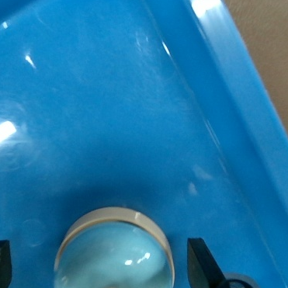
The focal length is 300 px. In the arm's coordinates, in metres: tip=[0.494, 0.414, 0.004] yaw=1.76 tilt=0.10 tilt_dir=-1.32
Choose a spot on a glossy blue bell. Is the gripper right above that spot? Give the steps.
Glossy blue bell: pixel (113, 262)
Going straight down, the gripper lands at: (99, 244)
Error right in the image ~ 0.010 m
Error up in the image ~ 0.005 m, after correcting for the viewing angle (in raw pixels, the point is below the landing spot)
Image right, in the arm's axes = (cos(yaw), sin(yaw)) = (cos(1.76), sin(1.76)) = (-0.188, 0.982)
Image up, in the arm's axes = (-sin(yaw), cos(yaw)) = (-0.982, -0.188)
Move = error right * image right + error up * image up = 0.010 * (-0.188, 0.982) + 0.005 * (-0.982, -0.188) = (-0.007, 0.009) m
Target = tip + move = (0.494, 0.414) + (-0.007, 0.009) = (0.487, 0.423) m
Length of the move = sqrt((-0.007)**2 + 0.009**2) = 0.011 m
Lined up (within 0.02 m)? 0.011 < 0.02, so yes
